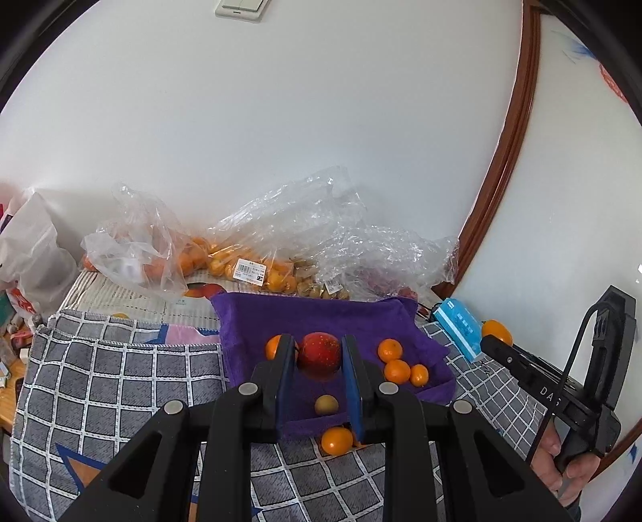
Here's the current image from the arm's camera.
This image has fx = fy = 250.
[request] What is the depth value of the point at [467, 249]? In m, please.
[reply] about 0.693 m
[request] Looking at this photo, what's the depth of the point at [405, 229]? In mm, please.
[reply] about 617 mm
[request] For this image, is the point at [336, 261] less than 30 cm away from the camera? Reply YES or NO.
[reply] NO
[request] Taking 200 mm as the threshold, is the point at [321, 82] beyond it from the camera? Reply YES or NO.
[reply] YES
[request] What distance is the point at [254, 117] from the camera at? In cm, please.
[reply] about 36.4 cm
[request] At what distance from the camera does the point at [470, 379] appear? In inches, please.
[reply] about 15.0 in
